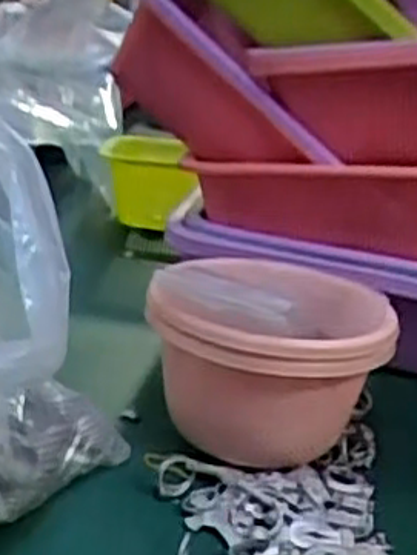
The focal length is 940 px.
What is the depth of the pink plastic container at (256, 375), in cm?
57.7
